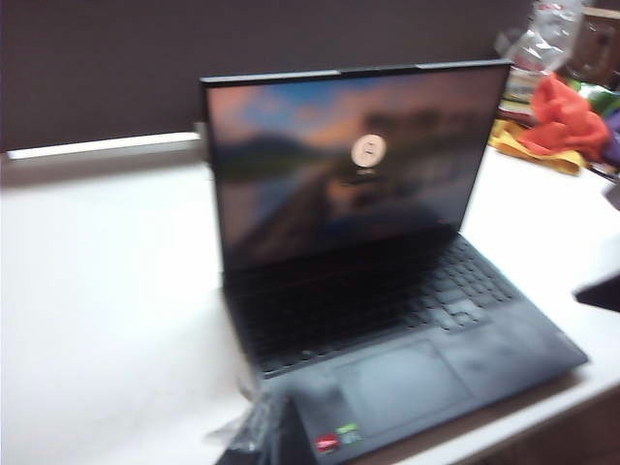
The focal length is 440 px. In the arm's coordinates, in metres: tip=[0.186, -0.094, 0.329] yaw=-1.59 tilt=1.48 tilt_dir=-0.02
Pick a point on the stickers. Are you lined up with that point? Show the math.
Stickers: pixel (338, 438)
Where the gripper would land, going straight down: below the picture
Gap right in the picture: about 0.039 m
Gap up in the picture: about 0.168 m
Picture right, in the arm's axes = (cos(yaw), sin(yaw)) = (cos(-1.59), sin(-1.59)) = (-0.019, -1.000)
Picture up, in the arm's axes = (-sin(yaw), cos(yaw)) = (1.000, -0.019)
Move = gap right * picture right + gap up * picture up = 0.039 * (-0.019, -1.000) + 0.168 * (1.000, -0.019) = (0.167, -0.042) m
Goal = tip + move = (0.186, -0.094) + (0.167, -0.042) = (0.353, -0.136) m
Distance to move = sqrt(0.167^2 + (-0.042)^2) = 0.172 m
Lined up (within 0.02 m)? 0.172 >= 0.02, so no
